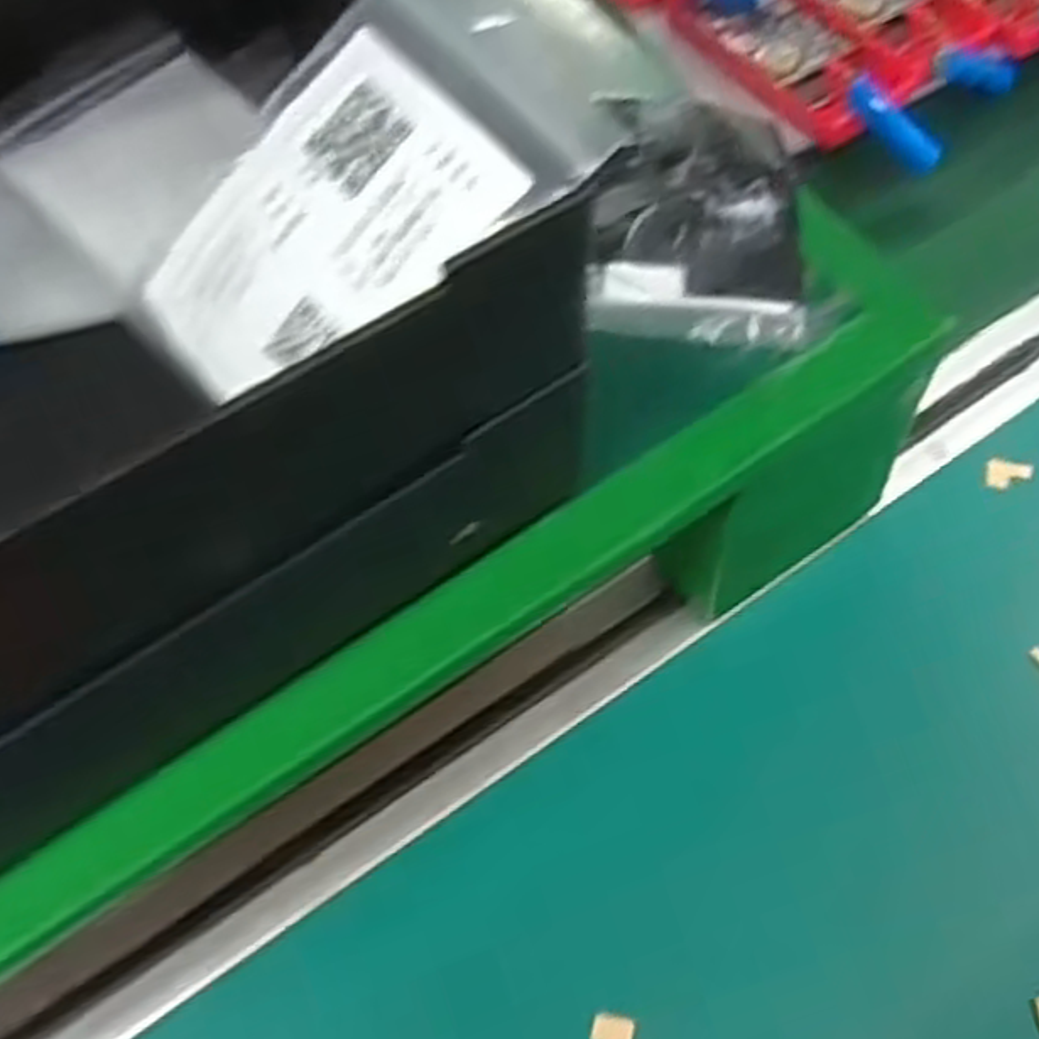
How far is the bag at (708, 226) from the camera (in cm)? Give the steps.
Endpoints: (710, 104), (710, 348)
True size ≈ 8.3 cm
Size in the image = 348 - 104 = 244 px
Focal length ≈ 1140 px
Distance from the camera = focal length × true size / size in the image = 1140 × 8.3 / 244 = 38.8 cm
